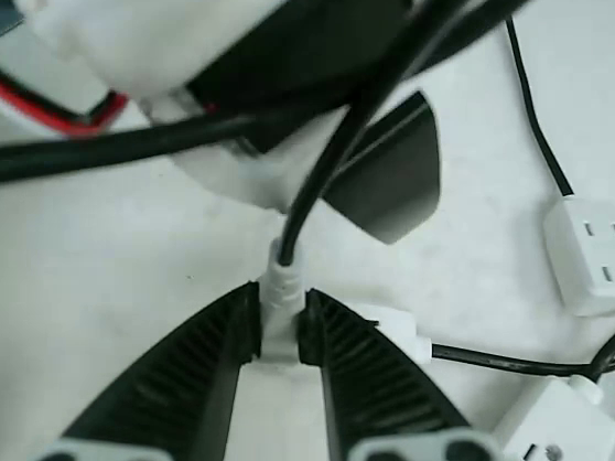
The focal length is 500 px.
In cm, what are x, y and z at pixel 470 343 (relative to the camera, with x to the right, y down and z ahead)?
(6.5, 4.5, 19.8)

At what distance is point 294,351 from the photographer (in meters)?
0.138

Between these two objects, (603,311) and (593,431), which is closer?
(593,431)

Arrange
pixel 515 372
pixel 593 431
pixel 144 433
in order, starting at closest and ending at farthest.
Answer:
pixel 144 433
pixel 593 431
pixel 515 372

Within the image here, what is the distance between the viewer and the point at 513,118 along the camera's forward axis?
260 millimetres

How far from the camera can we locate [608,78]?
280 mm

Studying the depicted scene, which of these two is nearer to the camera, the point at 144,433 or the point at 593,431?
the point at 144,433

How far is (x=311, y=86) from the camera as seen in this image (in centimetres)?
8.3

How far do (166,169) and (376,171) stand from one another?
14.5cm

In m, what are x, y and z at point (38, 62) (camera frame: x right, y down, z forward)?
(-0.136, -0.085, 0.251)

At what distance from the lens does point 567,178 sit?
9.58 inches

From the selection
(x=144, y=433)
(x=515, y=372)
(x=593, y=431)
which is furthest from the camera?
(x=515, y=372)

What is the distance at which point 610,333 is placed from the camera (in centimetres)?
20.5

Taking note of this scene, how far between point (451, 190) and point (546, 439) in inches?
4.43

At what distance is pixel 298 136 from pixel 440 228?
0.147 metres

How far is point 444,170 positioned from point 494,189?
0.024 meters

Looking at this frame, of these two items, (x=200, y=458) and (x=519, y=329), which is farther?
(x=519, y=329)

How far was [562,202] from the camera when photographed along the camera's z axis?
21.5 cm

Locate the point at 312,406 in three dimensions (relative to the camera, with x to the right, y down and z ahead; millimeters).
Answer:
(2, 64, 182)

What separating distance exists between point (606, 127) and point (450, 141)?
0.284 ft

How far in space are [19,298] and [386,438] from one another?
0.556 ft

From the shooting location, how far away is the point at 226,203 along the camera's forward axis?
0.221 m

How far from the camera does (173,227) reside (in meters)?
0.213
